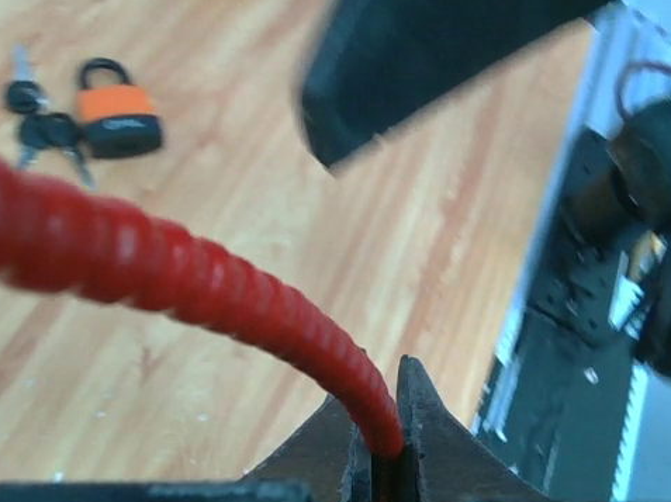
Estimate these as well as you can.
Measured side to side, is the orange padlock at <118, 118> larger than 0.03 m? Yes.
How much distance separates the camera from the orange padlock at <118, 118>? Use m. Depth: 0.373 m.
